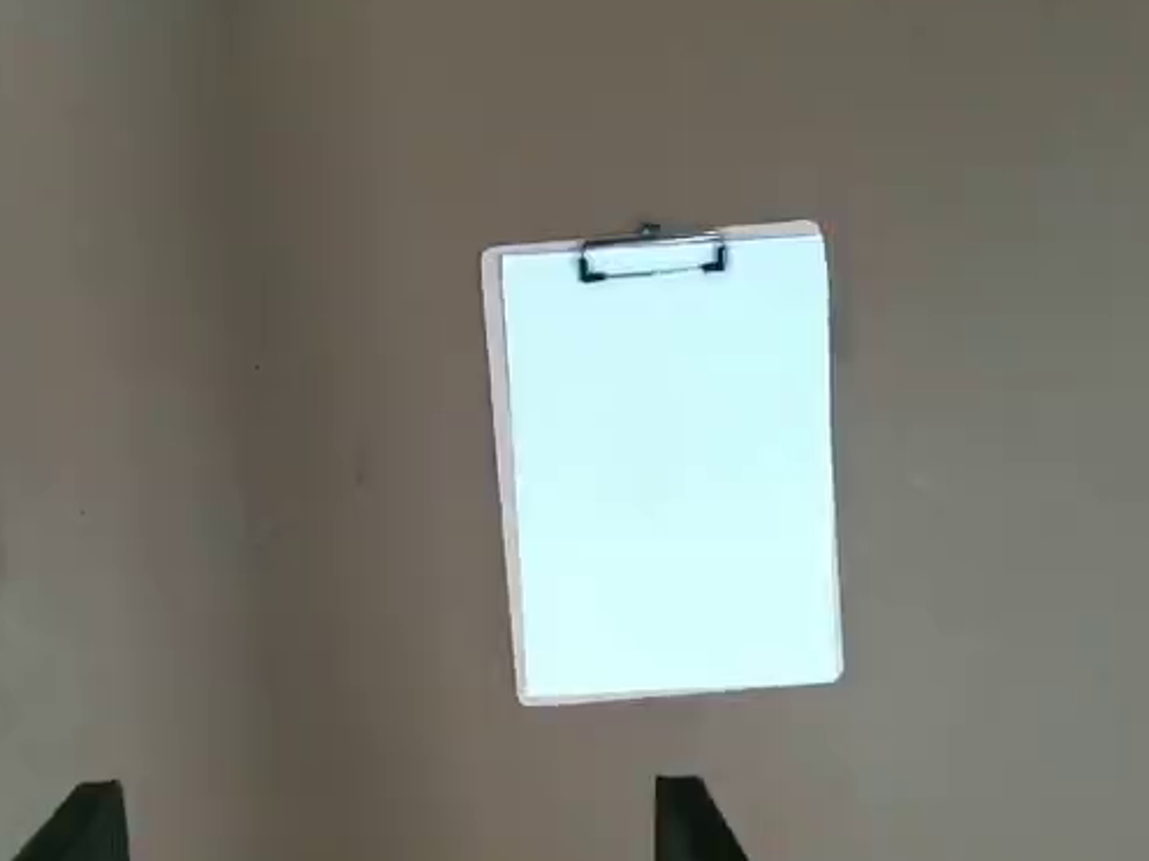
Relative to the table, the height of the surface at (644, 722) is zero centimetres.
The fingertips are forty-five centimetres off the table.
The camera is sixty centimetres above the table.
